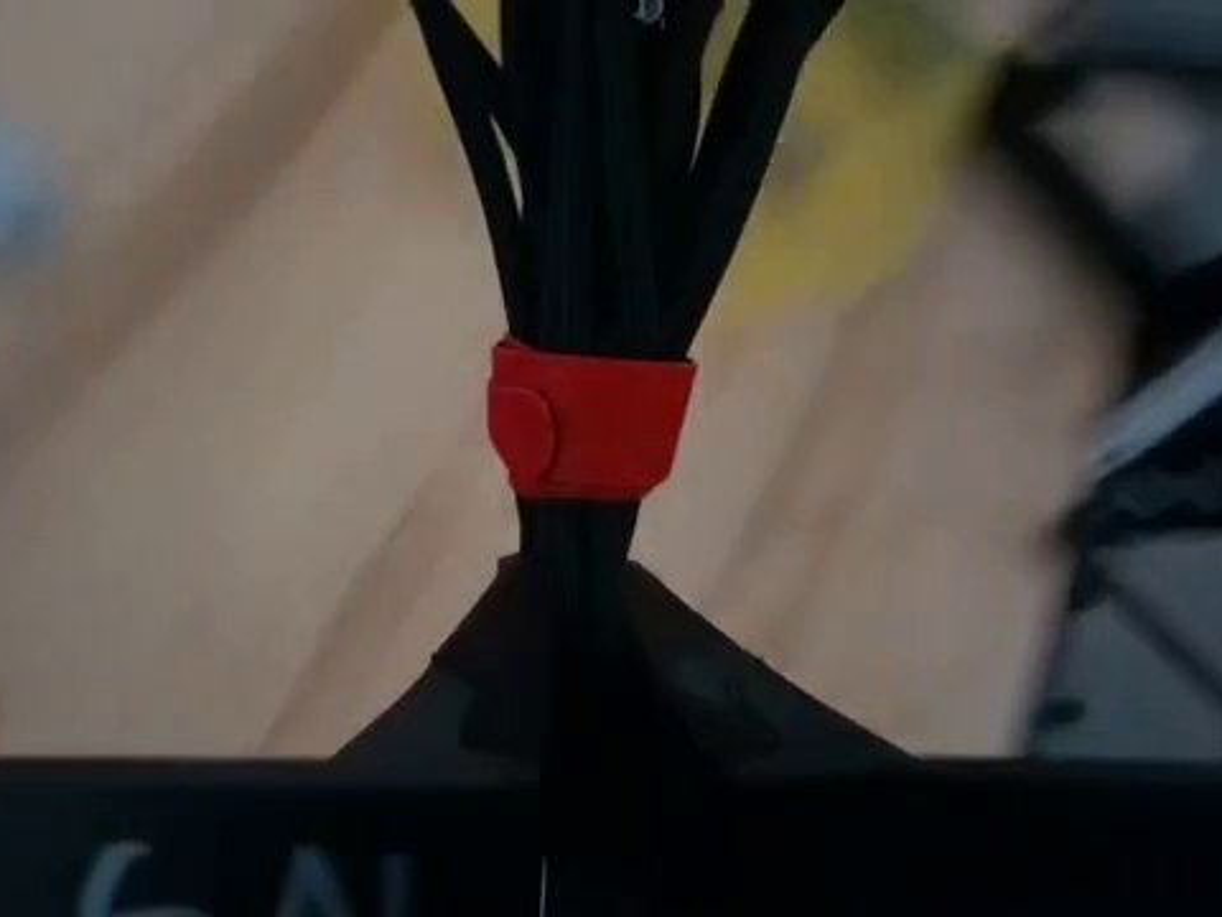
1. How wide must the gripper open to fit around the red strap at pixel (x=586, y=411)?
0.8 inches
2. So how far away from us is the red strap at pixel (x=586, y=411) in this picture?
3.5 inches
